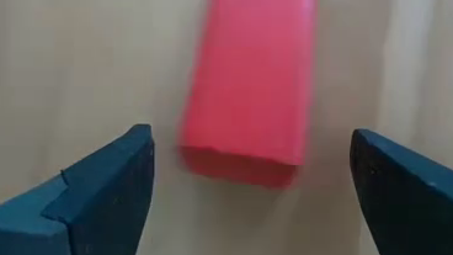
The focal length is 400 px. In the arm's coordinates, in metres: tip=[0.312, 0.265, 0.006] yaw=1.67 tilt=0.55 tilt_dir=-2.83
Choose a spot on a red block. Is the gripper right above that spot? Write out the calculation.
Red block: pixel (251, 72)
Going straight down, the gripper lands at: (251, 145)
Gap right in the picture ≈ 0.001 m
Gap up in the picture ≈ 0.018 m
Picture right, in the arm's axes = (cos(yaw), sin(yaw)) = (cos(1.67), sin(1.67)) = (-0.099, 0.995)
Picture up, in the arm's axes = (-sin(yaw), cos(yaw)) = (-0.995, -0.099)
Move = gap right × picture right + gap up × picture up = 0.001 × (-0.099, 0.995) + 0.018 × (-0.995, -0.099) = (-0.018, -0.001) m
Goal = tip + move = (0.312, 0.265) + (-0.018, -0.001) = (0.294, 0.264) m
Distance to move = √((-0.018)² + (-0.001)²) = 0.018 m
Lined up (within 0.02 m)? 0.018 < 0.02, so yes
